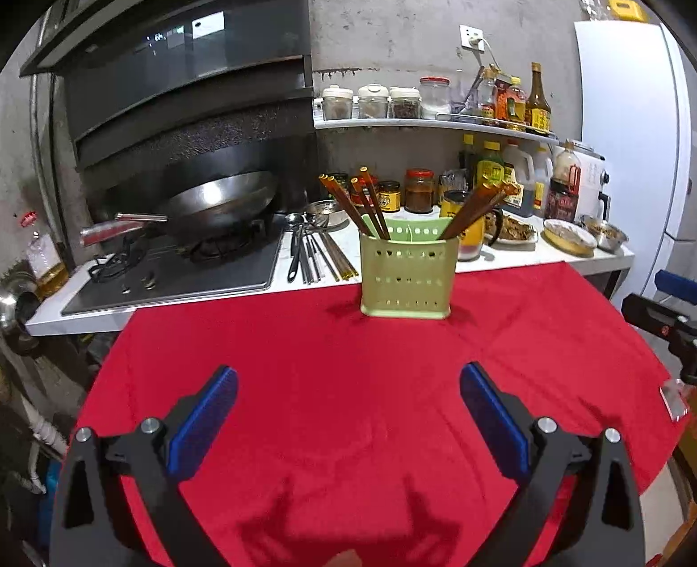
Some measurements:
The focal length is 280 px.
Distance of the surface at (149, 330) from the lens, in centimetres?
Somewhere near 40.6 centimetres.
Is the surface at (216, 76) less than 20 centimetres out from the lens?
no
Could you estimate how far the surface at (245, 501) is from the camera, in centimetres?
It's 19.1 centimetres away.
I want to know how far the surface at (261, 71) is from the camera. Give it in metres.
The depth is 0.573 metres.
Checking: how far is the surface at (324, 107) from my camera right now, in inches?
I'd say 24.2 inches.
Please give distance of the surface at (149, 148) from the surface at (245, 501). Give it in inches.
Around 38.1 inches, point to point.
